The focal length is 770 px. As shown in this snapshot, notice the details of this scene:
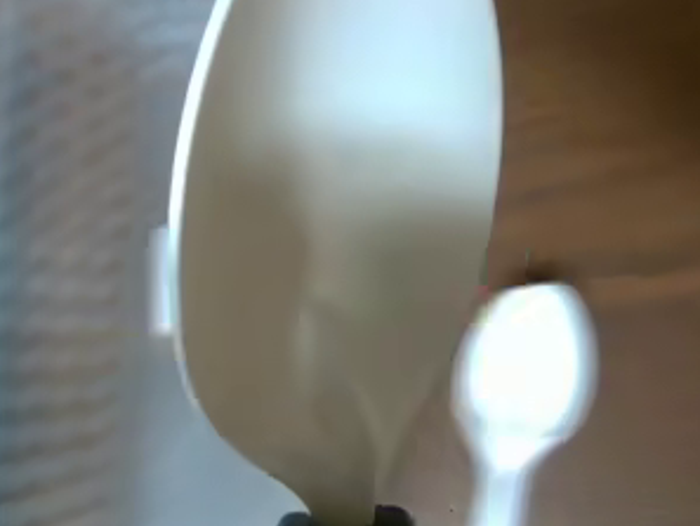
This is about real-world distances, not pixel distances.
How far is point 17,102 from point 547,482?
0.752 ft

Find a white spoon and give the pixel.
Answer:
[338,225]

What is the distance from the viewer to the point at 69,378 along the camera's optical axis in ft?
0.934

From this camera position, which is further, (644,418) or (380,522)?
(644,418)

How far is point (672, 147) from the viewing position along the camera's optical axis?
0.284m

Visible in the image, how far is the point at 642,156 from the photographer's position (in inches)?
11.25

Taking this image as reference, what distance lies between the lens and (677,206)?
281 mm

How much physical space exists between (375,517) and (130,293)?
9.97 inches

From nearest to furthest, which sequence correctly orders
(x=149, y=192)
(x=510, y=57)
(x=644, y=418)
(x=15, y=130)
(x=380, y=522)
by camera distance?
(x=380, y=522)
(x=15, y=130)
(x=644, y=418)
(x=510, y=57)
(x=149, y=192)

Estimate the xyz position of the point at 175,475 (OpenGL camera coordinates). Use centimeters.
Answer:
(-7.2, -8.8, -31.1)

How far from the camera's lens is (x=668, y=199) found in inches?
11.12

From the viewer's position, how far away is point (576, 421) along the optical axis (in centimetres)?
28.1

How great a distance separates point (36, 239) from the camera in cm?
26.5

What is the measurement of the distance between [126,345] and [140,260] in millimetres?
36

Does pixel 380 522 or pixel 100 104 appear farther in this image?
pixel 100 104

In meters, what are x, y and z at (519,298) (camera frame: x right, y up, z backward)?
(0.063, -0.013, -0.289)

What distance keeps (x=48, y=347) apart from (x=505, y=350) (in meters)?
0.168

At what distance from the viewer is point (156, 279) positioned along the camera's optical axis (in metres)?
0.321
